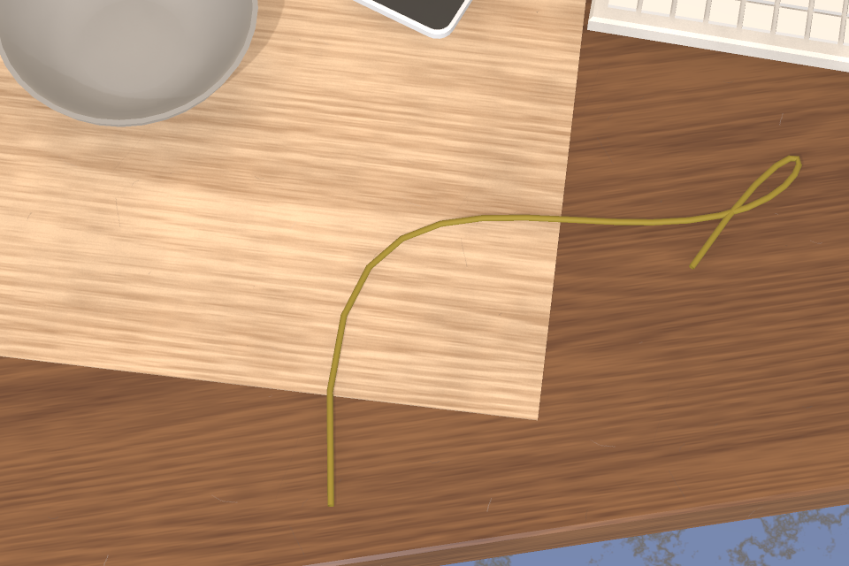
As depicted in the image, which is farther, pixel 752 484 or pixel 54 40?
pixel 54 40

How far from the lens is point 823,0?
1.403m

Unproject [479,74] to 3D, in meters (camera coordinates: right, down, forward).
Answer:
(0.031, -0.117, 1.400)

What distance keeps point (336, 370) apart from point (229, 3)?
22.5cm

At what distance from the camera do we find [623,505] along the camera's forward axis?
4.238 feet

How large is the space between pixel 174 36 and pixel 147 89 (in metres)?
0.037

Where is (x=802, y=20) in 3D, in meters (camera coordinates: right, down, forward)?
(0.212, -0.147, 1.397)

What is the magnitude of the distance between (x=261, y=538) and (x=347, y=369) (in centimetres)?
10.4

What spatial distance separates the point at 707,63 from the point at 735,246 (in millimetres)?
115

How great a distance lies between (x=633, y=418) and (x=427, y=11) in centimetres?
26.7

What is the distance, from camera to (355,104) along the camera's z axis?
1391 millimetres

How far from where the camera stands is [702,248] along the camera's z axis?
1.351 metres

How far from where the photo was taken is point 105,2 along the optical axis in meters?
1.413

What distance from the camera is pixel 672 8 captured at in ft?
4.605

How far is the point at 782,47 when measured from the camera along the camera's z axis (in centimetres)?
139.3

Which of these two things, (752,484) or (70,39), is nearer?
(752,484)

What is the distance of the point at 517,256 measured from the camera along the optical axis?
4.433 ft

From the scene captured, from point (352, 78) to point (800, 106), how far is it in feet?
0.826

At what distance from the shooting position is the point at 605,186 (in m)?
1.371

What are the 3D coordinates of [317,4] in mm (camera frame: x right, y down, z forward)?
(-61, -158, 1418)

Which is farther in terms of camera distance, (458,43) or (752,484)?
(458,43)
